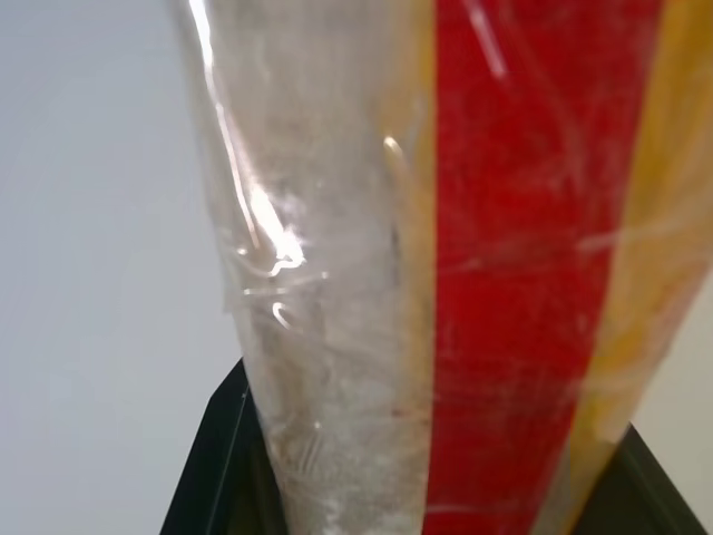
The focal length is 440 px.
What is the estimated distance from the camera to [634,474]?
2.63 inches

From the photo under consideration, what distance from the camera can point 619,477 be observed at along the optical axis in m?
0.069

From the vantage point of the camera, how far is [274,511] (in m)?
0.069

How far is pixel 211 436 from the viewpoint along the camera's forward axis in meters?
0.066

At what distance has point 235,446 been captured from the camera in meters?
0.064

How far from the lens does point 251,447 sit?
66mm

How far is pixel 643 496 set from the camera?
64 millimetres
